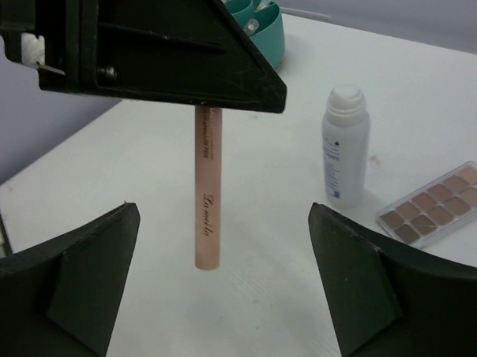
Query: If x-coordinates increased from the right edge toward the left edge, would the white bottle seen at column 346, row 120 have a lower x-coordinate than the palette?
Result: no
Query: Should a gripper that must stay clear of the palette avoid moving left from the white bottle seen at column 346, row 120, as seen by the camera?
Result: no
